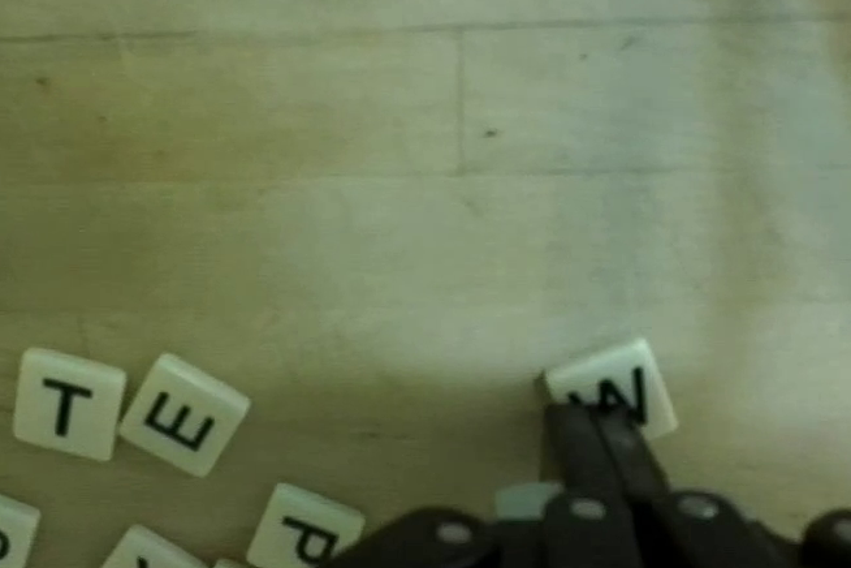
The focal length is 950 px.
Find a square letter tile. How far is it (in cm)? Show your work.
Location: (185, 416)
Opposite edges: (138, 391), (228, 441)
Apparent size = √((228 - 138)² + (441 - 391)²) = 103 px
Physical size ≈ 1.9 cm
Depth = focal length × physical size / apparent size = 950 × 1.9 / 103 = 17.5 cm
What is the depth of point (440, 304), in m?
0.169
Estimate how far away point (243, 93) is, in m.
0.156
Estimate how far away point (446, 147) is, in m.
0.158
